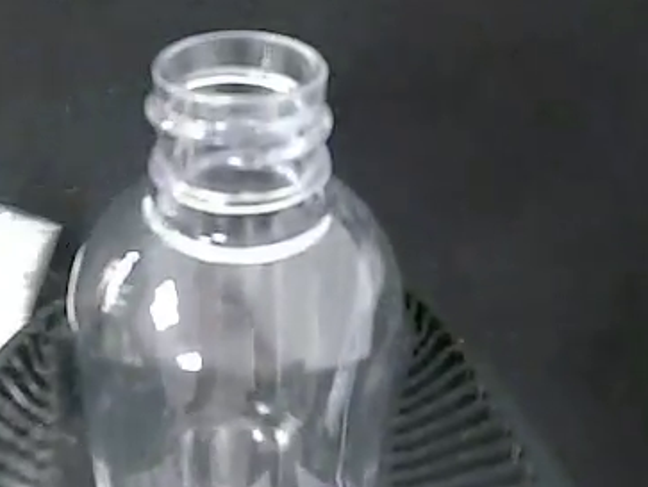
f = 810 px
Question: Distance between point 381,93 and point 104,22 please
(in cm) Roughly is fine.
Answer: 7 cm

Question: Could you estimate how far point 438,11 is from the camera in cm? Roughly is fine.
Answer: 19 cm

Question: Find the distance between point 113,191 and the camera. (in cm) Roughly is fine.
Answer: 19 cm

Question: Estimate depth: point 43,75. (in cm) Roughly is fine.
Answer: 19 cm

